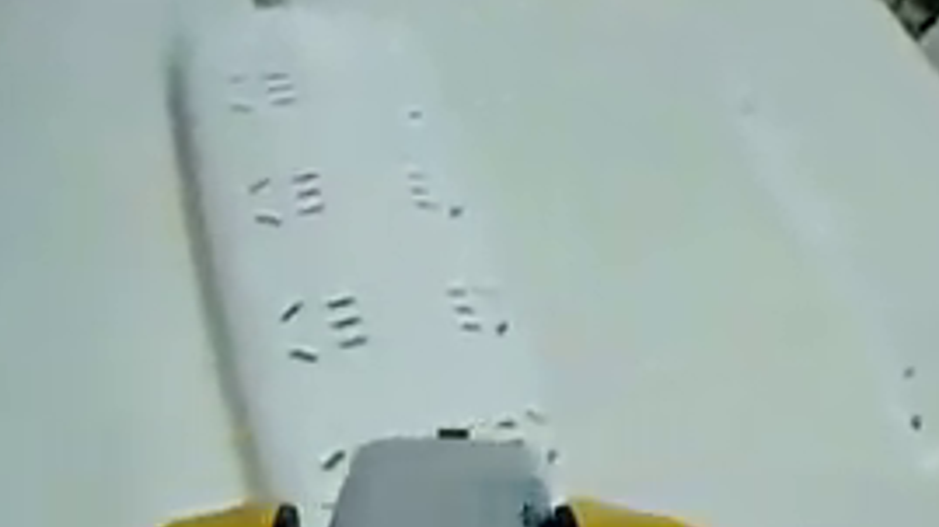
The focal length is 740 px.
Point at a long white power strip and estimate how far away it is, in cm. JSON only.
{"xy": [368, 315], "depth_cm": 21.9}
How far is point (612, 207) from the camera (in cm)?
34.4
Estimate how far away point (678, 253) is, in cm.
34.6
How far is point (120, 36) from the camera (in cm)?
28.4
